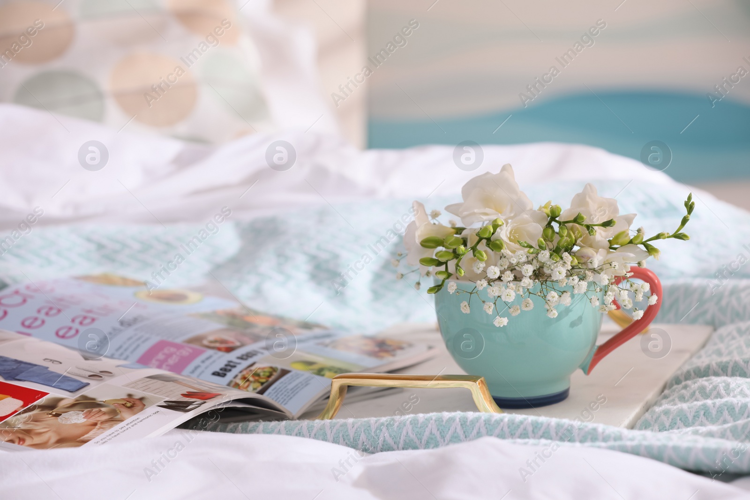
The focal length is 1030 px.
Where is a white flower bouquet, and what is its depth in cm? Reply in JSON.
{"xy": [532, 250], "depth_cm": 64.2}
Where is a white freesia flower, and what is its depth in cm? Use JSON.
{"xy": [491, 198], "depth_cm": 66.3}
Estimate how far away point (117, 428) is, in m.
0.628
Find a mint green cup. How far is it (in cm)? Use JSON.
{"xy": [521, 344], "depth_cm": 67.2}
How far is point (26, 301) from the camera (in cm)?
87.1
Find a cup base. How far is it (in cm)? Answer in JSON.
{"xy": [531, 400], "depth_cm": 69.0}
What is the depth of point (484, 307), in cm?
66.0
